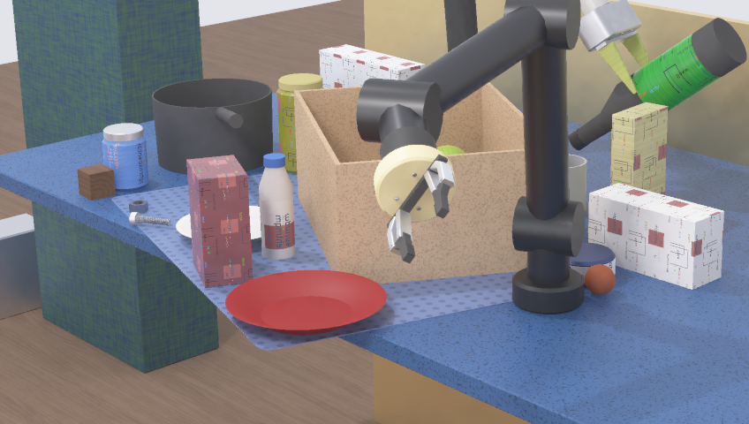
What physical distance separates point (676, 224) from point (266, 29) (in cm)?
551.5

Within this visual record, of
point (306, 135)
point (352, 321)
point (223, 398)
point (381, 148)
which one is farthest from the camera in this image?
point (223, 398)

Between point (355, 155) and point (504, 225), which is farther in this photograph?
point (355, 155)

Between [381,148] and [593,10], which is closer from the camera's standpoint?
[381,148]

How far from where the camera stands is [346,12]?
778.0cm

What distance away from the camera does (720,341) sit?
1931 millimetres

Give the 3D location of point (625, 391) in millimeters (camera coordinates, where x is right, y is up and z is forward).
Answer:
(283, -202, 1803)

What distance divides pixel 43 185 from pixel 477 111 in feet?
2.328

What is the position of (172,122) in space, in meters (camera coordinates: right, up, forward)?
(-0.329, 0.146, 2.608)

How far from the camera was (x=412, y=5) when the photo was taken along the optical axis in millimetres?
3131

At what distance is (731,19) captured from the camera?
101.15 inches

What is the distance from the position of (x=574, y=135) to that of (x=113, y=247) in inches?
63.57

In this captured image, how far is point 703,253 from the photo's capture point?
2.089 meters

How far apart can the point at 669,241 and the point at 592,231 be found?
131 mm

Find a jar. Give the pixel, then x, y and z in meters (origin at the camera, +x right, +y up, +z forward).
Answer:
(126, 155), at (-0.391, 0.088, 2.525)

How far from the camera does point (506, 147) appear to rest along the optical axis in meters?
2.367

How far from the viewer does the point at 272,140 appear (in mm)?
2700

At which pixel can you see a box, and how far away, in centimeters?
(658,234), 211.1 centimeters

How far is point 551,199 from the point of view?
198.0 cm
